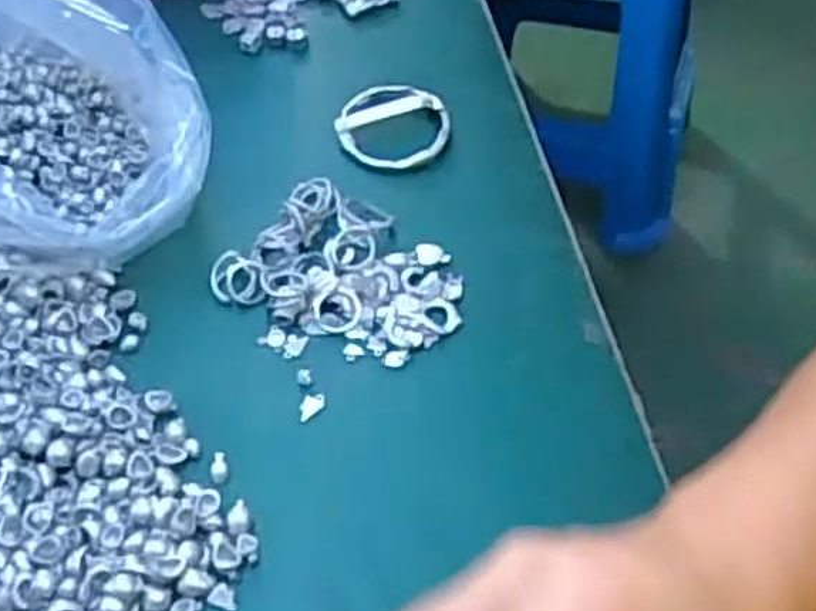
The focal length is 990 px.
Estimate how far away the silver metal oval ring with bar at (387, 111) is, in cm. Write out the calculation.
Edge pixels: (333, 129), (451, 129)
True span ≈ 6.2 cm
Span in pixels = 451 - 333 = 118 px
Depth = focal length × true span / span in pixels = 990 × 6.2 / 118 = 52.0 cm
